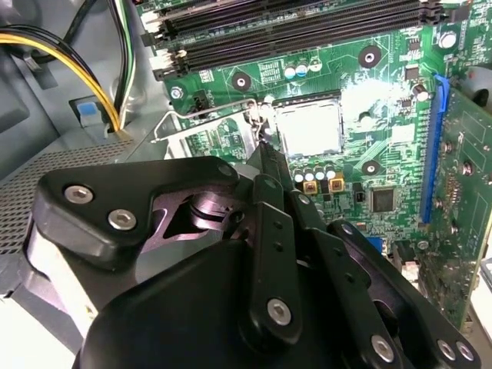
### Range to the cpu, in millimeters? Answer in JSON.
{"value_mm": 193}

### Grasp planning: width of the cpu, in millimeters? Answer in JSON.
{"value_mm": 38}

### So how far away from us is the green motherboard in this picture, in millimeters? Answer in JSON.
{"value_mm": 187}

